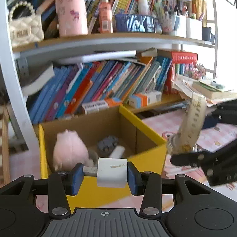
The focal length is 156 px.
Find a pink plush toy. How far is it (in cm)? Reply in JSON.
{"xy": [69, 148], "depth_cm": 31.1}
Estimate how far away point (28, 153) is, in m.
0.467
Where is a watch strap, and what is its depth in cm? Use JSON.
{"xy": [194, 119], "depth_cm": 15.3}
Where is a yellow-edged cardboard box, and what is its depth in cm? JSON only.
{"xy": [147, 155], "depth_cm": 26.7}
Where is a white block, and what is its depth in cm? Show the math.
Pixel: (112, 173)
Edge pixels: (111, 187), (112, 158)
Span in pixels = sqrt((112 - 111)^2 + (187 - 158)^2) = 29 px
Actual span: about 2.7 cm
Distance from the camera = focal length * actual span / span in pixels = 156 * 2.7 / 29 = 14.5 cm
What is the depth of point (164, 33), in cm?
50.6
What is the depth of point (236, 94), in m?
0.514
